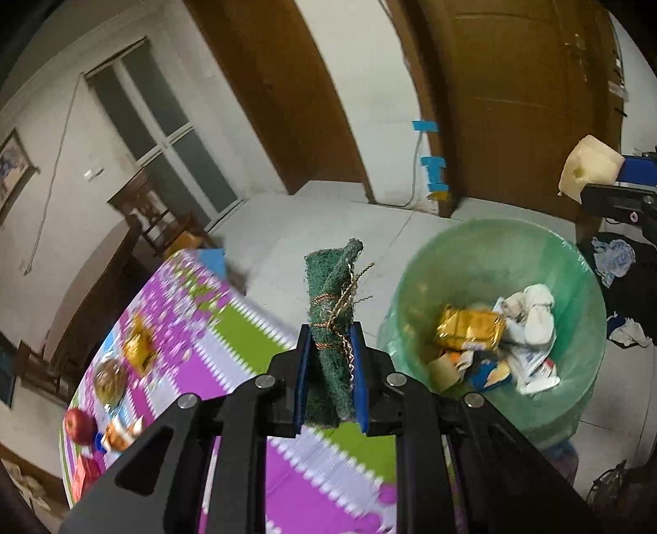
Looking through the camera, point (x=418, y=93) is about 89.4 cm away.
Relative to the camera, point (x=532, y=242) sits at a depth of 24.7 cm.
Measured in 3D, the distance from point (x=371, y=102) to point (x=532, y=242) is 115.7 cm.
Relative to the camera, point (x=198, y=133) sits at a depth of 196.4 cm.
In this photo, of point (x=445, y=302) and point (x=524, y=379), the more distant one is point (x=445, y=302).
